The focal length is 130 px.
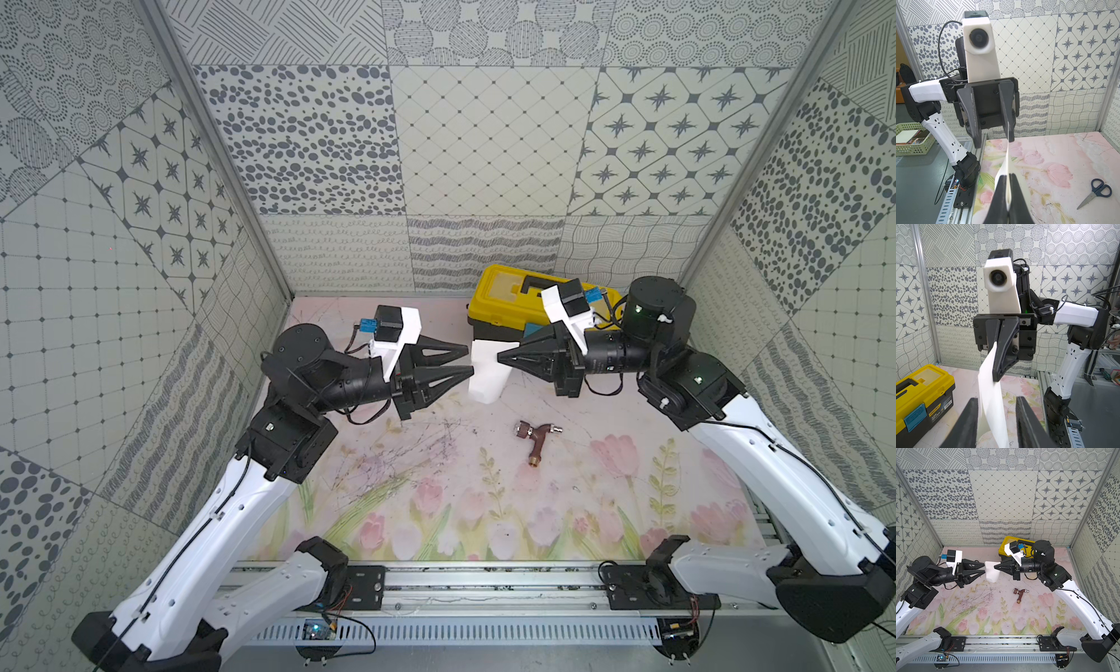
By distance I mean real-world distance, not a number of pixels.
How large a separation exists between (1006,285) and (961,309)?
0.707 m

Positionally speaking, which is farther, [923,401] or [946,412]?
[946,412]

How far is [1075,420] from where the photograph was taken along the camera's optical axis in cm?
58.9

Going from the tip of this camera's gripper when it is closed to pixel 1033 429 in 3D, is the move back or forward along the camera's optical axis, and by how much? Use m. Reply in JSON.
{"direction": "back", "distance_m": 0.029}

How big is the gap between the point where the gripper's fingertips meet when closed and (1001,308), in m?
0.132

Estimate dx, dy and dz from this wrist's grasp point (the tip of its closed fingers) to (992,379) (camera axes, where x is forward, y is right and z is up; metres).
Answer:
(0.033, -0.008, 0.007)

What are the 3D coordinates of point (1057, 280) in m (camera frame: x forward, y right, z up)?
(0.668, 0.250, 0.269)

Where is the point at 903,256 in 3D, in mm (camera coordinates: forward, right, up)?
(598, -545, 388)

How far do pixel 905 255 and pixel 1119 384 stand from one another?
1361mm

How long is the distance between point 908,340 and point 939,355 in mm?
292

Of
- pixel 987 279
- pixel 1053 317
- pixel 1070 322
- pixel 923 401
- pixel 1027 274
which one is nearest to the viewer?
pixel 987 279

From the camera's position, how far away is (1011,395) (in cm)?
68.1

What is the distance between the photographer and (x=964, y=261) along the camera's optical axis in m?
0.677

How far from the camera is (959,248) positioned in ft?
2.152

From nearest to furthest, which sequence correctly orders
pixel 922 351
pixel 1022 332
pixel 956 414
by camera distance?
pixel 1022 332 → pixel 956 414 → pixel 922 351

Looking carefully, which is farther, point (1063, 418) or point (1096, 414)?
point (1096, 414)

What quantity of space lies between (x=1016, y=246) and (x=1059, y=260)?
223 mm

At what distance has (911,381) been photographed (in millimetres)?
476

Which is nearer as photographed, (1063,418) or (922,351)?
(1063,418)

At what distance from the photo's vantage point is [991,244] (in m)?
0.632

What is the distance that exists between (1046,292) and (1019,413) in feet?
2.267

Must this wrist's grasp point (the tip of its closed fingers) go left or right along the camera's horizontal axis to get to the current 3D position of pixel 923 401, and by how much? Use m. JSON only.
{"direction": "left", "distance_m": 0.291}

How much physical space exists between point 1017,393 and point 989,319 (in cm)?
60.8

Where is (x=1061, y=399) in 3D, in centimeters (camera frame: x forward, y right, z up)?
(48.2, 19.2, -21.4)

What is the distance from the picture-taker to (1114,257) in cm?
61.6

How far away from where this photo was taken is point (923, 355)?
79.7 centimetres

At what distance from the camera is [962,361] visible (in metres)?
0.929
